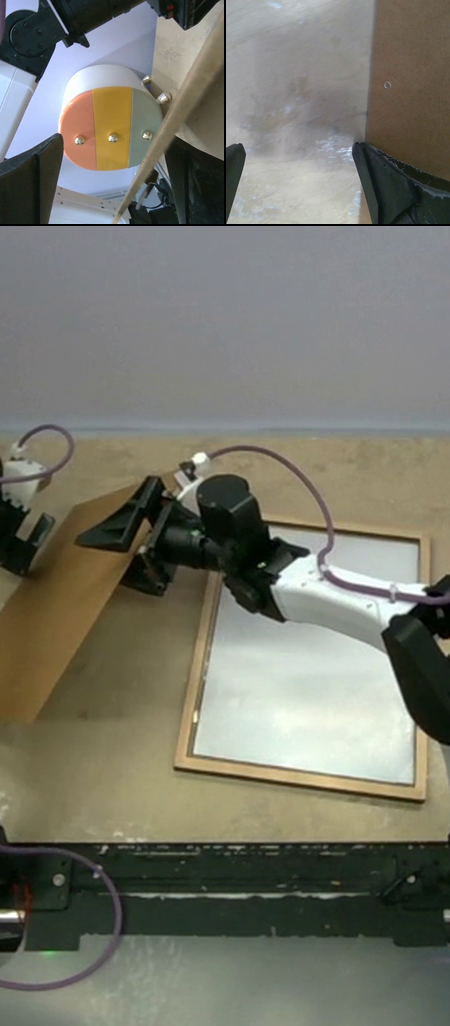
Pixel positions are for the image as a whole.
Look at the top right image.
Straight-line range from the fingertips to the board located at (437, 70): 10.1 centimeters.
